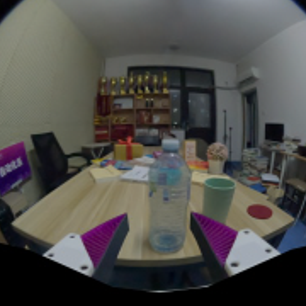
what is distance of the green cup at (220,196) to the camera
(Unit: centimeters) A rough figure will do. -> It's about 30 centimeters away.
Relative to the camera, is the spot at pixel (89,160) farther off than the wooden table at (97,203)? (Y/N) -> Y.
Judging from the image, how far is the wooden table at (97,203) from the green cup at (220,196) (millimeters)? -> 364 millimeters
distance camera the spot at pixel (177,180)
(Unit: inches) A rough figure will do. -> About 9 inches from the camera.
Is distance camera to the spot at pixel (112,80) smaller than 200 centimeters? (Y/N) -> N.
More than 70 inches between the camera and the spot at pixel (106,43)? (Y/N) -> Y.
